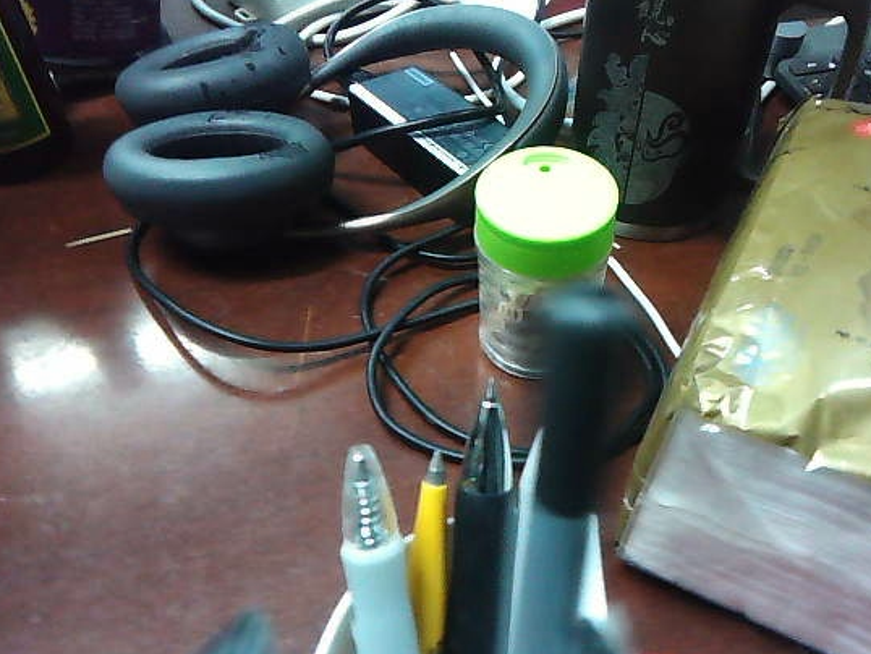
Which side of the image should the dark travel mug move toward to become horizontally centred?
Answer:
Left
Left or right: which lateral move takes the gripper away from the green lid?
Answer:
Left
gripper too close to the gold-wrapped box at 834,331. which way should it move sideways, left or right?
Answer:
Left
Relative to the green lid, is the dark travel mug up or down in the image?
Answer:
Up
Depth check: is the gold-wrapped box at 834,331 closer to or farther from the camera than the dark travel mug is? Answer closer or farther.
Answer:
Closer
In the image, does the dark travel mug appear up or down from the gold-wrapped box at 834,331?
Answer:
Up
Would advancing the gripper 10 centimeters along its pointing direction carry the fingertips beyond the point level with the green lid?
Answer:
No
